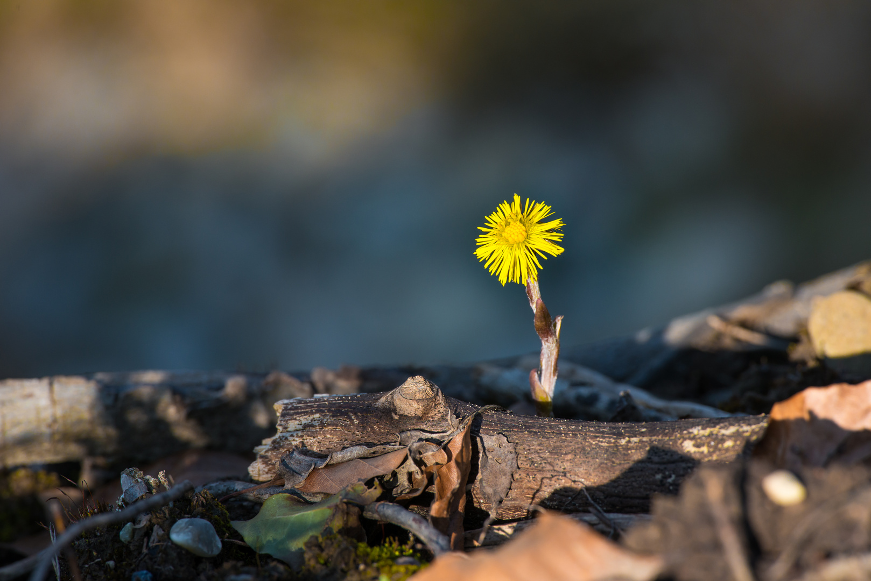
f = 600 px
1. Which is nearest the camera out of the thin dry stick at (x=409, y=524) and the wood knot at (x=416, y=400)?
the thin dry stick
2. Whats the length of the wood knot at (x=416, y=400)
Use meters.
around 0.019m
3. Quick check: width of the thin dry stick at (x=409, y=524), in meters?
around 0.004m
